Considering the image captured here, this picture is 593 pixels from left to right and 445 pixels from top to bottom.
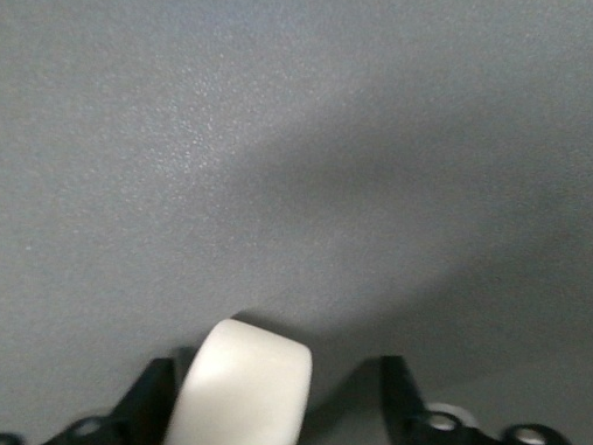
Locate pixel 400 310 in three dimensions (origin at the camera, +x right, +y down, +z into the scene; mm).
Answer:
(35, 29, 149)

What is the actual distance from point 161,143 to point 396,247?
3.24 inches

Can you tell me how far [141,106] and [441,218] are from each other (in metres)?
0.10

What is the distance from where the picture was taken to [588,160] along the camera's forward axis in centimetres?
13.8

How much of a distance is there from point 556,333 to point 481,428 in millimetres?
41

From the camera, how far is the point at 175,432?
4.88 inches

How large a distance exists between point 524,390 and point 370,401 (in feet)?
0.17

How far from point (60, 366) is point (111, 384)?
0.02 m

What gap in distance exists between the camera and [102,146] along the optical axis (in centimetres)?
14.7

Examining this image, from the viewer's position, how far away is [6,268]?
0.15m

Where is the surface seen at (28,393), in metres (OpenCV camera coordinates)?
(-0.095, 0.060, 0.161)

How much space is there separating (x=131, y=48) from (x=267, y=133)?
50 mm

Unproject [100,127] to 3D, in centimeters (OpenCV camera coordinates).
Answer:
(-6.2, -3.0, 14.6)

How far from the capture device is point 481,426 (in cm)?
15.4

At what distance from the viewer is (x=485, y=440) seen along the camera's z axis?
0.11 metres

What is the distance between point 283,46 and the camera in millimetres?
139

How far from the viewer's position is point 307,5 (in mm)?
136

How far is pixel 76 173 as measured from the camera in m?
0.15
